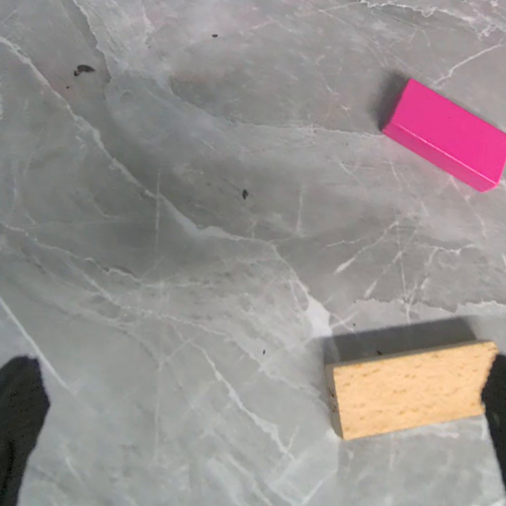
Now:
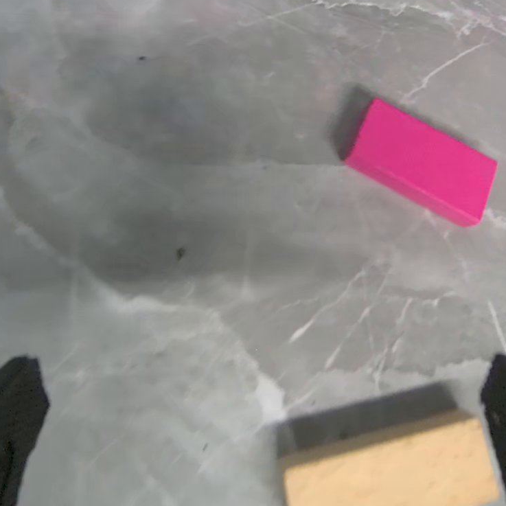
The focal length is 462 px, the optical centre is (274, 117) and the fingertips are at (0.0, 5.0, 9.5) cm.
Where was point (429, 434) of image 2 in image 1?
[453, 351]
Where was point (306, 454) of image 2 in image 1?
[349, 362]
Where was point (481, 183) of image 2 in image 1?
[498, 155]
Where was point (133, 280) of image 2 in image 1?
[206, 213]
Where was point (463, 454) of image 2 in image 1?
[481, 369]
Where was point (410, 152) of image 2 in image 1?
[439, 124]
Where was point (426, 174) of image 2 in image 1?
[452, 143]
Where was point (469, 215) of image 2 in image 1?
[489, 179]
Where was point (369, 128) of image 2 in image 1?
[404, 104]
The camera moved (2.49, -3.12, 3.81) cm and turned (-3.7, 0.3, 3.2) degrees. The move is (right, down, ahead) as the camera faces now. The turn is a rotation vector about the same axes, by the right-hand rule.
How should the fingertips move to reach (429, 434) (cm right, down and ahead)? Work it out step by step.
Same point in image 1: (453, 351)
Lens distortion: small
With the camera's turn undone = (453, 351) rotated by (3.7, -0.3, -3.2) degrees = (457, 304)
Shift in y = 304 - 434 = -130 px
Pixels from centre = 304 - 117 = 187 px
Depth = (focal length · move down - pixels from centre · move ahead) / shift = (462 · (-3.12) - 187 · 3.81) / (-130) = (-1441.44 - 712.47) / (-130) = -2153.91 / (-130) = 16.6 cm
Right of the camera ≈ 5.6 cm
Down from the camera ≈ 10.7 cm
From the fingertips = (right, down, depth) - fingertips = (5.6, 10.7, 16.6) - (0.0, 5.0, 9.5) = (5.6, 5.7, 7.1) cm
Would the fingertips close on that exact spot? no
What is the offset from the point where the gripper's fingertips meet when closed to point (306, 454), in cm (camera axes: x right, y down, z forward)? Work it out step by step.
Same point in image 1: (349, 362)
Lens distortion: small
With the camera's turn undone = (349, 362) rotated by (3.7, -0.3, -3.2) degrees = (357, 321)
Shift in y = 321 - 454 = -133 px
Pixels from centre = 321 - 117 = 204 px
Depth = (focal length · move down - pixels from centre · move ahead) / shift = (462 · (-3.12) - 204 · 3.81) / (-133) = (-1441.44 - 777.24) / (-133) = -2218.68 / (-133) = 16.7 cm
Right of the camera ≈ 1.2 cm
Down from the camera ≈ 11.4 cm
From the fingertips = (right, down, depth) - fingertips = (1.2, 11.4, 16.7) - (0.0, 5.0, 9.5) = (1.2, 6.4, 7.2) cm
Would the fingertips close on that exact spot? no
